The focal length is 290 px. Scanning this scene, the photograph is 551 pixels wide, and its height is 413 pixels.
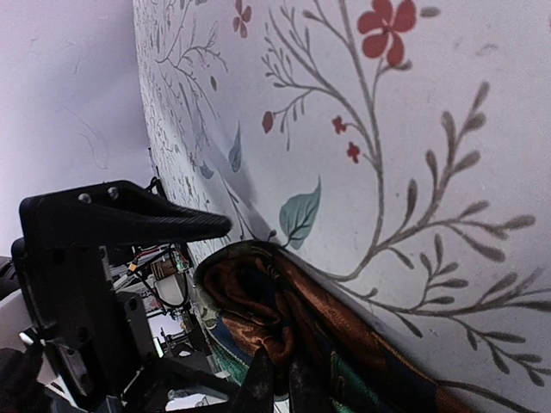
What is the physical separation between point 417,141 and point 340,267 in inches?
1.60

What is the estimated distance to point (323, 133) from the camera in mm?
64

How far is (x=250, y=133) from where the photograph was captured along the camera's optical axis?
0.099 meters

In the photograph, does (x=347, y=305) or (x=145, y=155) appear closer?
(x=347, y=305)

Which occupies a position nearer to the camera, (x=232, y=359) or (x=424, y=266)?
(x=424, y=266)

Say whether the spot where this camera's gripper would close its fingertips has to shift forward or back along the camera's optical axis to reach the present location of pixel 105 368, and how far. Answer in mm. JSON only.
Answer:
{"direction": "forward", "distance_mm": 31}

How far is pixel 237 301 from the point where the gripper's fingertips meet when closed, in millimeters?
24

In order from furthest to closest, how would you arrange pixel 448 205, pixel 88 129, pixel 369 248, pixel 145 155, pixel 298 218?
pixel 145 155 > pixel 88 129 > pixel 298 218 > pixel 369 248 > pixel 448 205

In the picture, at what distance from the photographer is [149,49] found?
0.921 feet

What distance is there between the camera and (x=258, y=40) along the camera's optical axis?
0.076 metres

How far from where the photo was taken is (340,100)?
0.056 metres

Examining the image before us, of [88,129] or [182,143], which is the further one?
[88,129]

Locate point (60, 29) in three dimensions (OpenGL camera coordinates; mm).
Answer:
(-402, 325, -375)

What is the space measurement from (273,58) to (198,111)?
0.298 ft

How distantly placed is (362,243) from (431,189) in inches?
0.91

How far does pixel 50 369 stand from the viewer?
4.08 inches

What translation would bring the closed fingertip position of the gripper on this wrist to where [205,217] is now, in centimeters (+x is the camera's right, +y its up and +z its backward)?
(-3.0, 4.7, -2.2)

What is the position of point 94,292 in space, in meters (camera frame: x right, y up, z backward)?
(-0.095, -0.045, -0.128)

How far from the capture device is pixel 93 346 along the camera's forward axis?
119 mm

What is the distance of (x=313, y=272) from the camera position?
87mm

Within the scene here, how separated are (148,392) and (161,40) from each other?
255mm

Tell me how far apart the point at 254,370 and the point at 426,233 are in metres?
0.060

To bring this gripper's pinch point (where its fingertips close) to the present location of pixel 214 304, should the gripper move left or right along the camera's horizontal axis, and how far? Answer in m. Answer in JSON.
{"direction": "left", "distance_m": 0.023}

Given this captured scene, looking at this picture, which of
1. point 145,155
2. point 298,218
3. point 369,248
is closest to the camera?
point 369,248

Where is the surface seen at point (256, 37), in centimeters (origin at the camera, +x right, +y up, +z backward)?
(-0.6, 4.9, -7.6)

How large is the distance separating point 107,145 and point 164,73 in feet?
1.383

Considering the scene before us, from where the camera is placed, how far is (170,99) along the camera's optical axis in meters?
0.222
